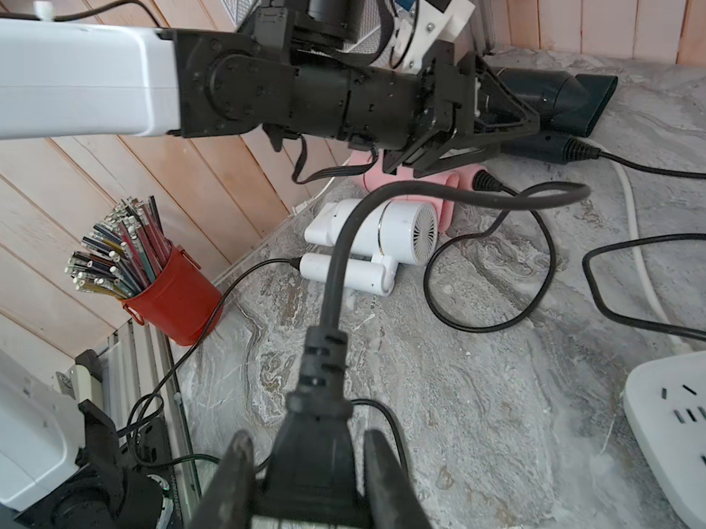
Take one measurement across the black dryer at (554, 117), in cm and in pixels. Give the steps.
Actual span ~ 10.3 cm
Edge pixels: (552, 162), (558, 70)
Span in the image = sqrt((558 - 552)**2 + (162 - 70)**2) = 92 px
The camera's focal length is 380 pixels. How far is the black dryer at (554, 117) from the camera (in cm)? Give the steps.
Depth = focal length * actual span / span in the image = 380 * 10.3 / 92 = 42.5 cm
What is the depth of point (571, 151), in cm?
42.4
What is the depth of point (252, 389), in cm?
44.4
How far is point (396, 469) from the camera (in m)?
0.08
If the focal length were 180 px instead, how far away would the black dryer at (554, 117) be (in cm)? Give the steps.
Depth = focal length * actual span / span in the image = 180 * 10.3 / 92 = 20.2 cm
